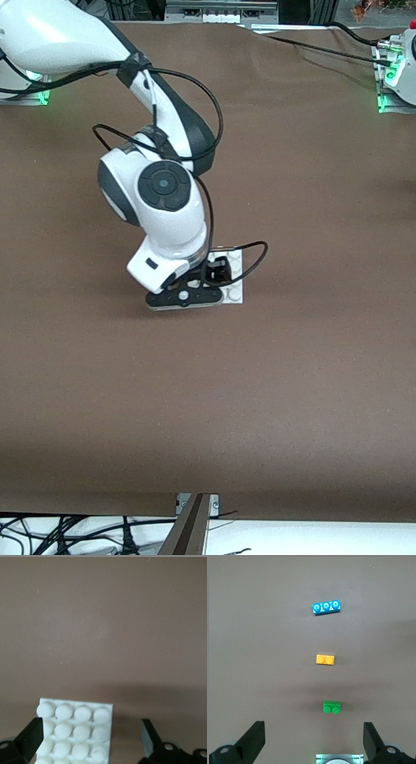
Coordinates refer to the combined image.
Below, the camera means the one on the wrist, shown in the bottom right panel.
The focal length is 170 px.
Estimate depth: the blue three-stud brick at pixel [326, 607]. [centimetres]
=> 56.6 cm or so.
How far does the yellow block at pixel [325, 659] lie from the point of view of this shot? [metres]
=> 0.593 m.
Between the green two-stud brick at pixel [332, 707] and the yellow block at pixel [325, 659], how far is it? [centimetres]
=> approx 18.0 cm
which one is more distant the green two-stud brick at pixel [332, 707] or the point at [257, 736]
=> The green two-stud brick at pixel [332, 707] is the more distant one.
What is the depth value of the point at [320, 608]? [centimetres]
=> 57.1 cm from the camera.
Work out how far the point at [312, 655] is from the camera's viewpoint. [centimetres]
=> About 63.2 cm from the camera.
